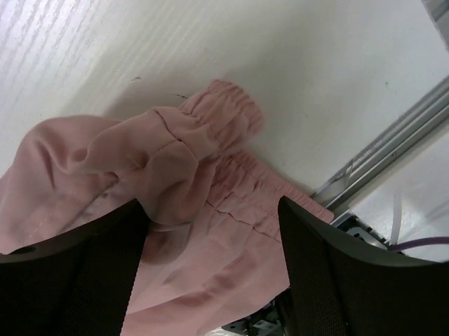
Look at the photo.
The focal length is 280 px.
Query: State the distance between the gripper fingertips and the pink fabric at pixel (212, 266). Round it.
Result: I'd put it at 9 centimeters.
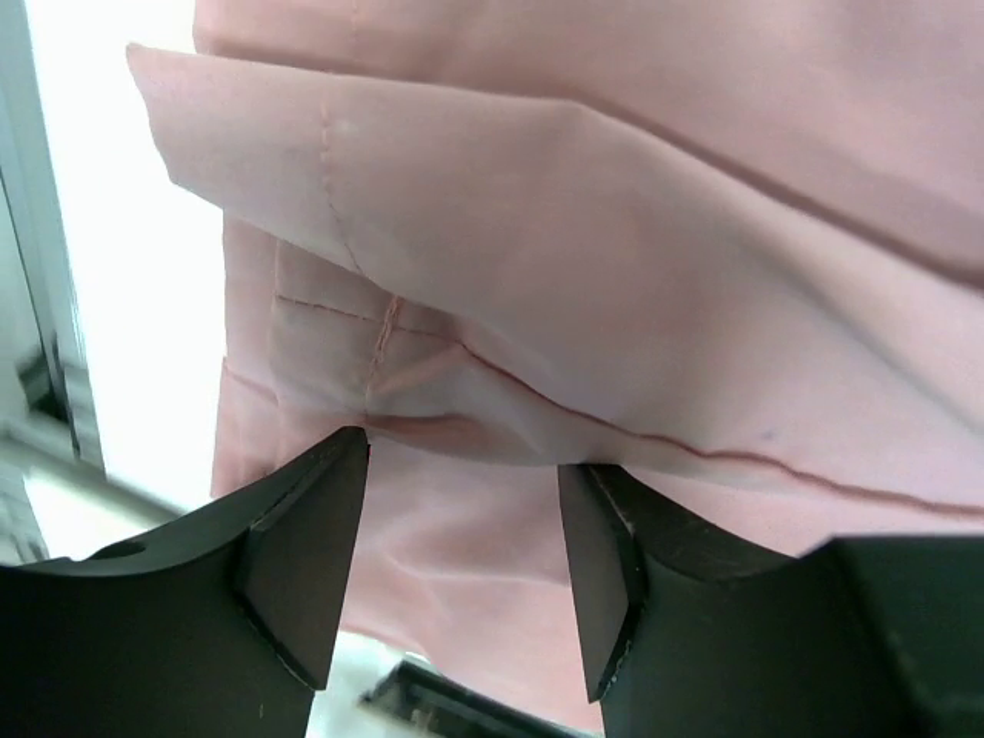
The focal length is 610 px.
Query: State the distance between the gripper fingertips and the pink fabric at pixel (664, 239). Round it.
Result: I'd put it at 7 centimeters.
